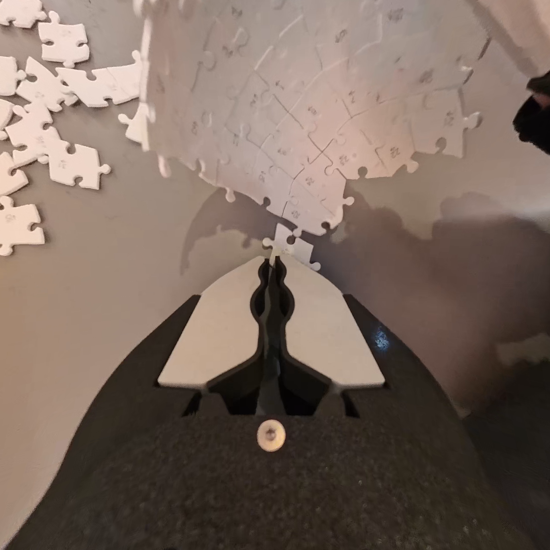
- camera range to point [396, 441]: 48 millimeters.
- z offset point [464, 271] from point [339, 133]: 32 millimeters.
- point [138, 170] distance from lens: 147 millimeters.
